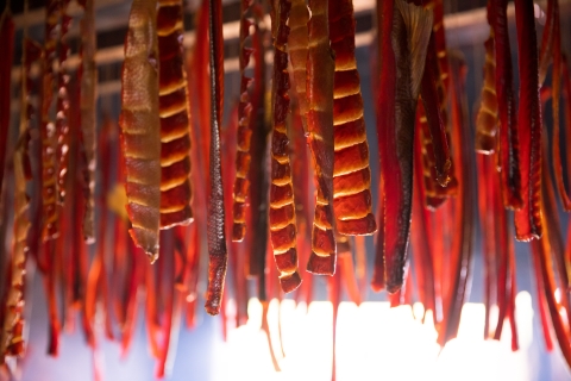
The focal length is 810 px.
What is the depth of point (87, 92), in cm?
176.4
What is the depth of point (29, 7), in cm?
232.4
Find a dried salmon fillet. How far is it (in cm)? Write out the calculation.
Position in the image: (488, 104)
Opposite edges: (485, 154), (491, 30)
Size in pixels = √((491 − 485)² + (154 − 30)²) = 124 px
Real size ≈ 25.0 cm
Depth = focal length × real size ÷ size in pixels = 810 × 25.0 ÷ 124 = 163.3 cm
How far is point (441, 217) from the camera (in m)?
2.09
